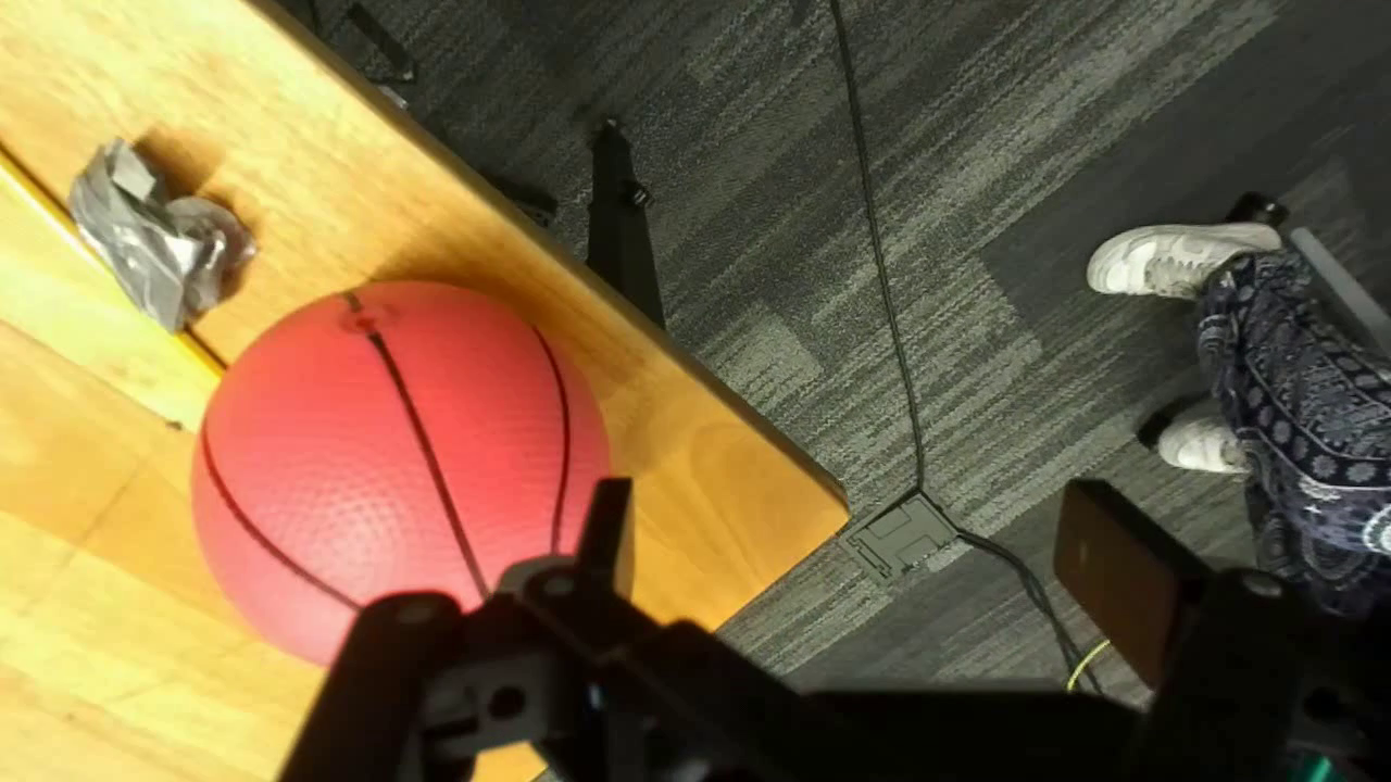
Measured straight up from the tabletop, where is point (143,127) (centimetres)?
0 cm.
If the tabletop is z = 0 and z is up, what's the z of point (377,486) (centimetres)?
9 cm.
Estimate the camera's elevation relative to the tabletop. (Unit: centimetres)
28 cm.
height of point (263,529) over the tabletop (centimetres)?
9 cm.
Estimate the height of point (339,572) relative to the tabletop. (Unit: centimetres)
10 cm.
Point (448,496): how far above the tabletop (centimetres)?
9 cm.
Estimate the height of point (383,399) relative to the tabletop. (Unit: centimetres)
7 cm.
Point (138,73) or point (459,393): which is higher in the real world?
Point (459,393).
